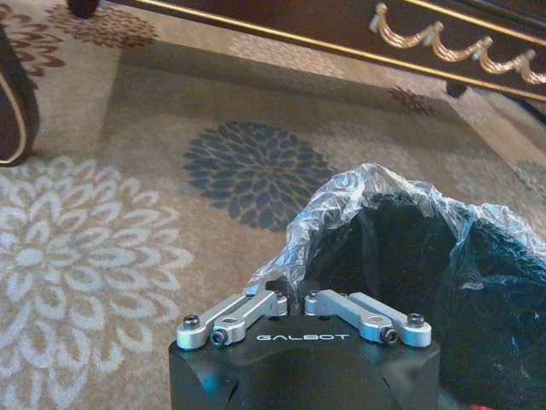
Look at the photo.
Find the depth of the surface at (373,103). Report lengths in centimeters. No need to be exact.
Depth: 123 cm.
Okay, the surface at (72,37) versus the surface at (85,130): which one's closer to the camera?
Should be the surface at (85,130).
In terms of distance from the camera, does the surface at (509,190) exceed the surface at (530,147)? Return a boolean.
False
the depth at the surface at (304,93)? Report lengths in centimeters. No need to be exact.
Its depth is about 112 cm.
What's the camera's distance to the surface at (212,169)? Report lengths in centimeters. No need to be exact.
About 73 cm.
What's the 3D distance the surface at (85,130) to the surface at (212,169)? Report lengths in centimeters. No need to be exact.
Close to 27 cm.
